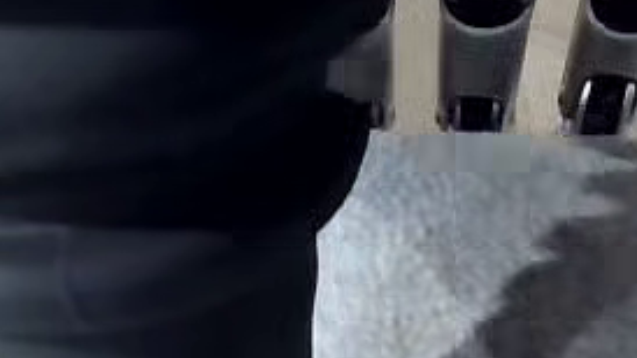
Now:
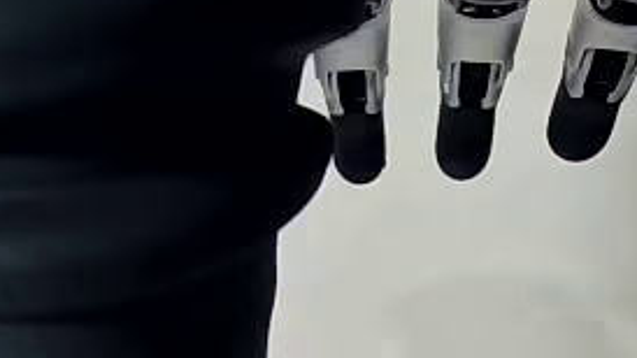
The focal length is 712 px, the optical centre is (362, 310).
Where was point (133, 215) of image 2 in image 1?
on the gripper
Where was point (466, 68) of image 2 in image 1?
on the gripper
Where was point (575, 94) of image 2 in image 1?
on the gripper
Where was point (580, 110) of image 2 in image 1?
on the gripper
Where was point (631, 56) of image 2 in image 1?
on the gripper
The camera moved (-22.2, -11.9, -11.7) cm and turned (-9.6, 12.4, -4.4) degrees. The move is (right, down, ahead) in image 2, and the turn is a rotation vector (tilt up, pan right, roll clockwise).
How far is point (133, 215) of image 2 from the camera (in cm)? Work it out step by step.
In image 1: it moves with the camera, so can't triangulate
Estimated depth ≈ 5.3 cm
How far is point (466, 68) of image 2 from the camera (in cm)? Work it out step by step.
In image 1: it moves with the camera, so can't triangulate
Estimated depth ≈ 16.5 cm
